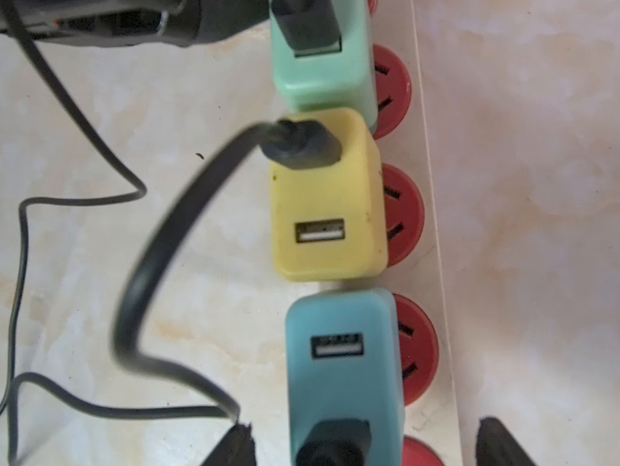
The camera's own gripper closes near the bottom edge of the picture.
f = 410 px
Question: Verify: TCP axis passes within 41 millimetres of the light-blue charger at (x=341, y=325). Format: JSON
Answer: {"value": true}

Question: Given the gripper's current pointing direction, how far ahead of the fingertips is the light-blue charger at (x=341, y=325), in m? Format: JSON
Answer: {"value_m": 0.014}

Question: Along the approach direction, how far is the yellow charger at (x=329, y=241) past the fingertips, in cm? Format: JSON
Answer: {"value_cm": 2.5}

